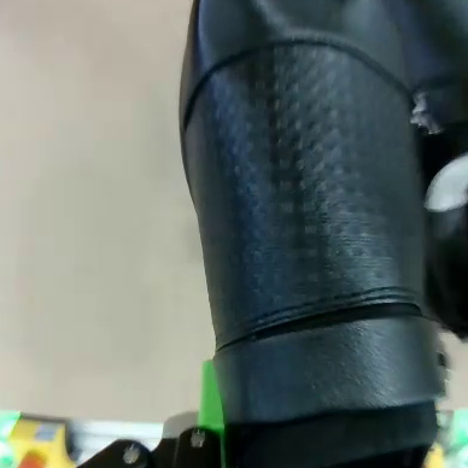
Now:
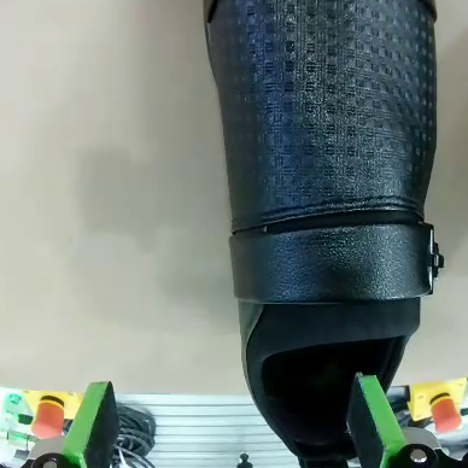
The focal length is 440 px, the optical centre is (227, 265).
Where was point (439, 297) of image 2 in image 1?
hidden
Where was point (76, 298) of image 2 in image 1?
[27, 313]
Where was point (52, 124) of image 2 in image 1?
[9, 172]
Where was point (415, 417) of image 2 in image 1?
out of view
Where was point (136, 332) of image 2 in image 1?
[73, 347]
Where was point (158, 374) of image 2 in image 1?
[96, 394]
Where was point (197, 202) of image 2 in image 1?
[100, 225]
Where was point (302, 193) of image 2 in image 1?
moved
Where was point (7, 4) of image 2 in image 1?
out of view
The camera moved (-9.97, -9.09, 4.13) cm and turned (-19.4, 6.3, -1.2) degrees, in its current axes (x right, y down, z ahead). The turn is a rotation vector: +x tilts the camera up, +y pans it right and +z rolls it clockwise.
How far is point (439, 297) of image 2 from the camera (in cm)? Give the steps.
In image 1: hidden, so can't triangulate
Depth by eye ≈ 26.4 cm
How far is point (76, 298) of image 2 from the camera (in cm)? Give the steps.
In image 1: (27, 313)
Lens distortion: too large to triangulate
Depth by eye ≈ 25.1 cm
